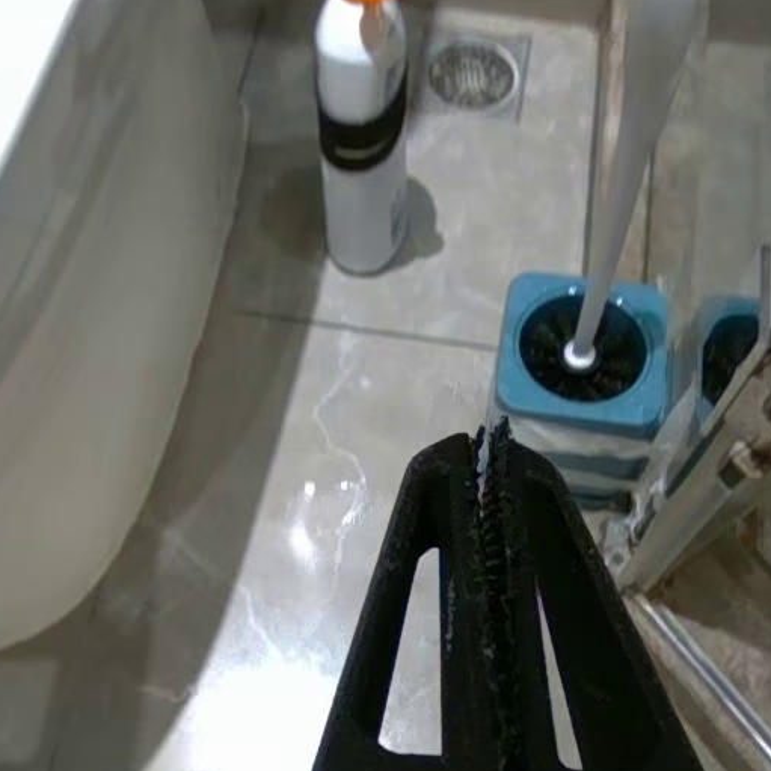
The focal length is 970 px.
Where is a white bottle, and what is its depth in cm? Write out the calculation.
Pixel: (361, 124)
Edges: (317, 124), (405, 122)
Size in pixels = √((405 - 317)² + (124 - 122)²) = 88 px
Physical size ≈ 6.2 cm
Depth = focal length · physical size / size in pixels = 970 · 6.2 / 88 = 68.3 cm
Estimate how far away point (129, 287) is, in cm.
66.1
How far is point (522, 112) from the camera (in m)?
0.877
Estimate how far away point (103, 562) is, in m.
0.714
